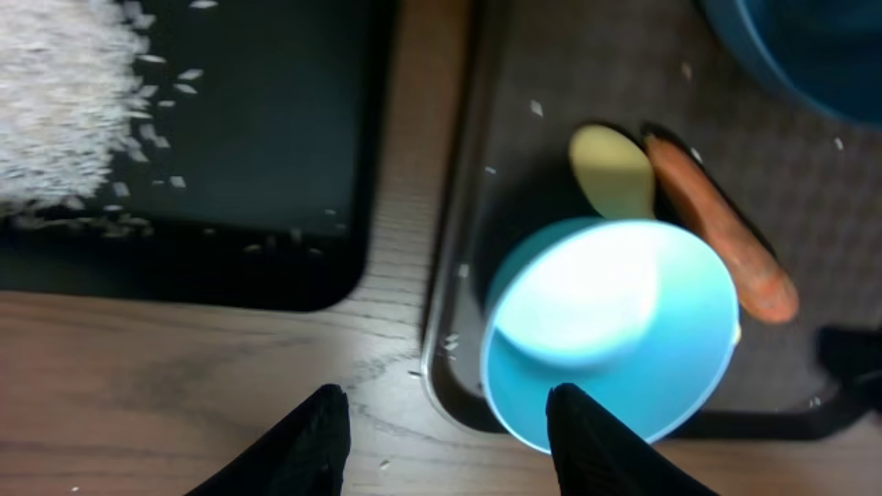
1. Robot self-check: advance 20 cm in gripper direction; still short of the large dark brown serving tray at (620, 61)?
Nope.
2. For the fingers to point straight at the large dark brown serving tray at (620, 61), how much horizontal and vertical travel is needed? I need it in centimeters.
8.1 cm to the right, 6.0 cm up.
